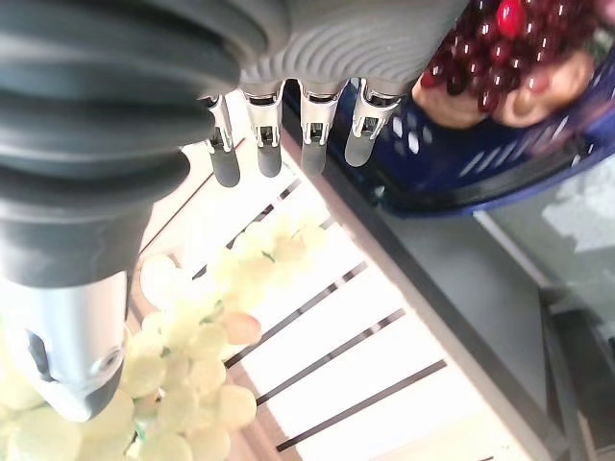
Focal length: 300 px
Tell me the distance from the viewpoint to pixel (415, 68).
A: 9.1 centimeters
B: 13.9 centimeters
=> A
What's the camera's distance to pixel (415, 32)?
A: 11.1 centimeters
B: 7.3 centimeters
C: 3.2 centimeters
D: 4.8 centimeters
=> B
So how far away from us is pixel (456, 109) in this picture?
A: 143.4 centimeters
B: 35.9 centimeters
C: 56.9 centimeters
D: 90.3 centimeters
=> B
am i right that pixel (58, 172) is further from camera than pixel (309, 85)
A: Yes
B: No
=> B
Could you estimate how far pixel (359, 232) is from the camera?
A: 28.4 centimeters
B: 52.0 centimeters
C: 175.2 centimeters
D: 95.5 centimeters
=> A
